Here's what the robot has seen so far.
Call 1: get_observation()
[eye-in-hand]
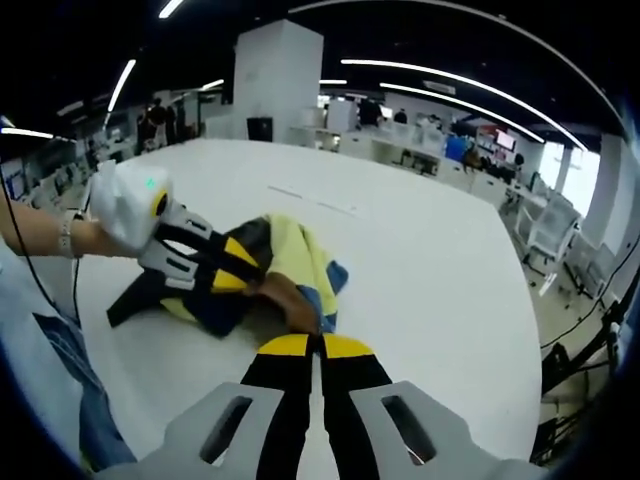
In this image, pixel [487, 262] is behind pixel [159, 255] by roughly 18.3 centimeters.
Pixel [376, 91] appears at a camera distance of 496.3 centimeters.
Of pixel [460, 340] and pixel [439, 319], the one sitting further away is pixel [439, 319].
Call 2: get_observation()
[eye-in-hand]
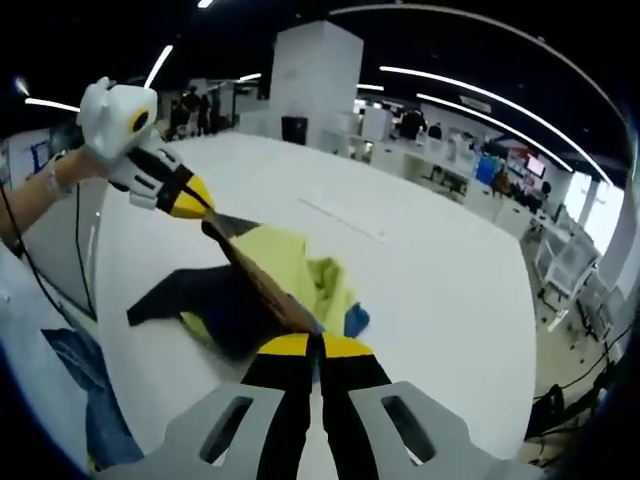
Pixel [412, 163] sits 233.1 centimeters from the camera.
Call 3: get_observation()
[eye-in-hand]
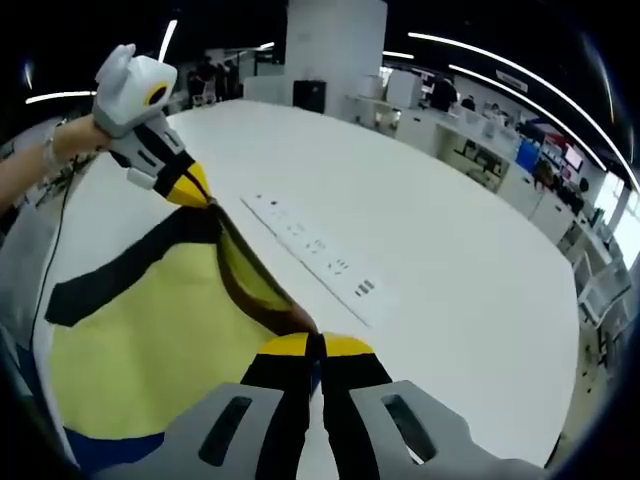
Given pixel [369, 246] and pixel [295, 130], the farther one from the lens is pixel [295, 130].
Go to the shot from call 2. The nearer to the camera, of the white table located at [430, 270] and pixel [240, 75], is the white table located at [430, 270].
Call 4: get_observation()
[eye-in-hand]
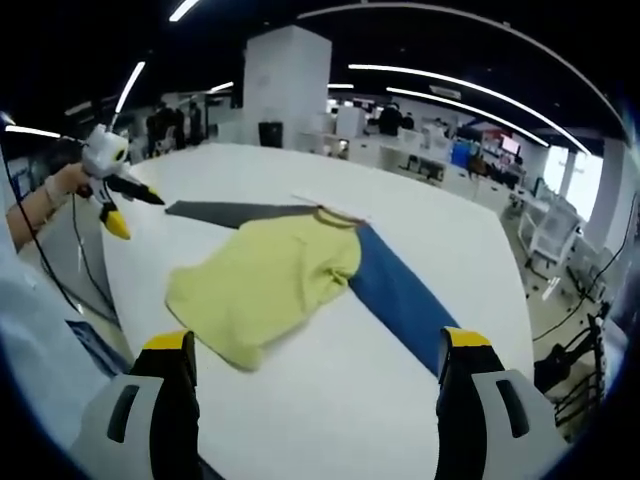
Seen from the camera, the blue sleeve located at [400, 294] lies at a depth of 32.5 centimeters.
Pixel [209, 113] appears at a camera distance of 438.9 centimeters.
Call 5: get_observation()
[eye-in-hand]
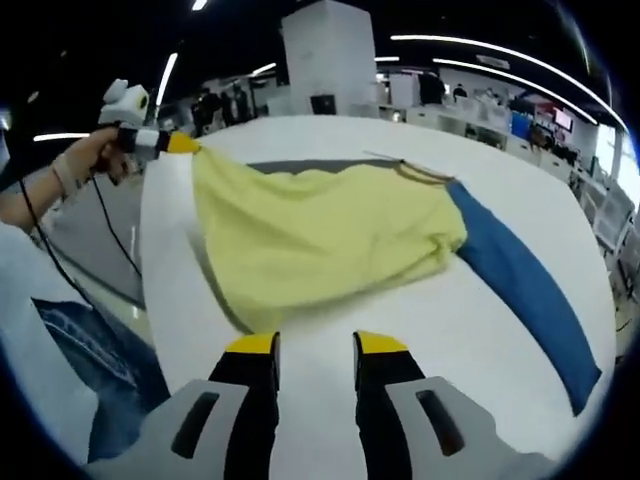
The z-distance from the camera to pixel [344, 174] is 39.4 centimeters.
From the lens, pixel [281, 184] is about 31.9 centimeters away.
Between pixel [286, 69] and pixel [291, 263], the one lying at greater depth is pixel [286, 69].
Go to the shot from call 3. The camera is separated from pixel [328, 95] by 222.4 centimeters.
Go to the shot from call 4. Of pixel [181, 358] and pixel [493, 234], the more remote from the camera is pixel [493, 234].
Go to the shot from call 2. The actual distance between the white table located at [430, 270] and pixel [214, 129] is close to 594.8 centimeters.
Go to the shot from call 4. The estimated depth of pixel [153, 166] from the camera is 108.6 centimeters.
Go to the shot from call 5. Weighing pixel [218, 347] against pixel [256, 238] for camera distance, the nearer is pixel [218, 347].
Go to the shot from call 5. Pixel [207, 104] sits 390.1 centimeters from the camera.
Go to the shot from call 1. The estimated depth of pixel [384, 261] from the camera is 34.4 centimeters.
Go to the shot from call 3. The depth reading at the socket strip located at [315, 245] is 27.9 centimeters.
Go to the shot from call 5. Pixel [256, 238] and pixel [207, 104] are 558.3 centimeters apart.
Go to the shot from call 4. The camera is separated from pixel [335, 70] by 447.8 centimeters.
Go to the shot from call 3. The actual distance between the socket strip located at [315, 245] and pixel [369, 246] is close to 7.4 centimeters.
